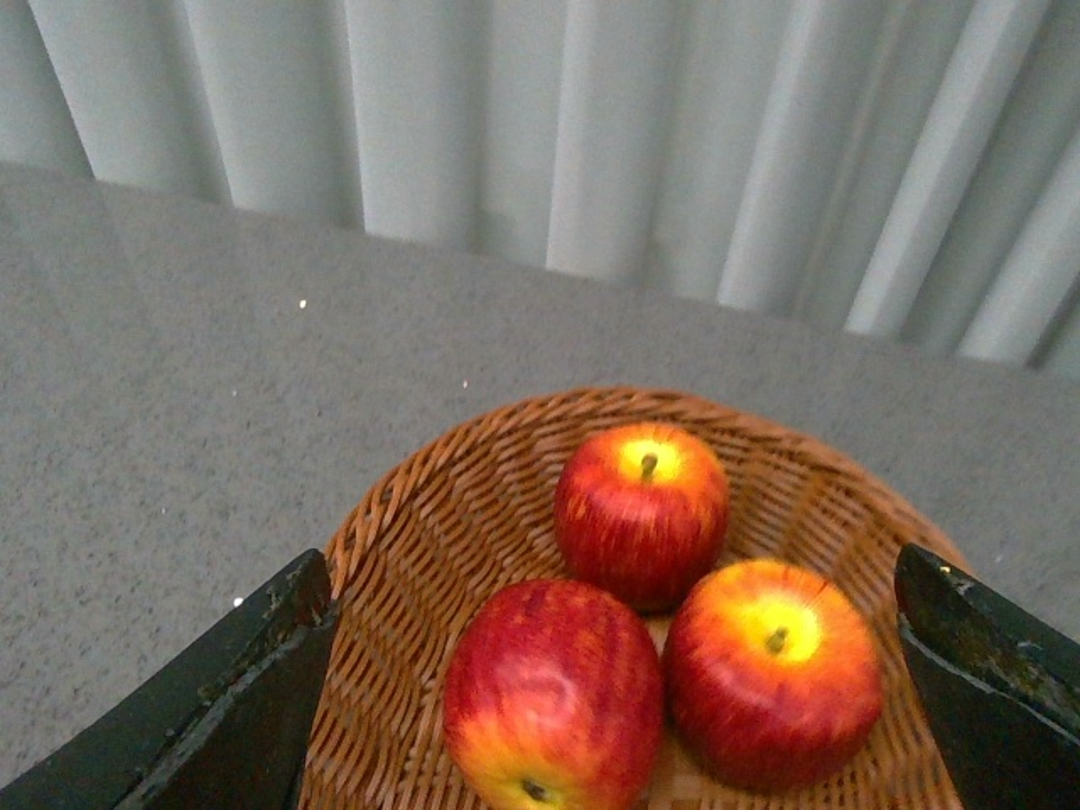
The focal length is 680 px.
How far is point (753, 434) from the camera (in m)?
0.30
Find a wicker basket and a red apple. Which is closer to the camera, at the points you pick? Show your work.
Wicker basket: at (451, 527), depth ≈ 29.1 cm
Red apple: at (552, 699), depth ≈ 18.1 cm
Depths: 18.1 < 29.1
Answer: red apple
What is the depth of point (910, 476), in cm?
39.1
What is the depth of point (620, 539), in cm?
25.1
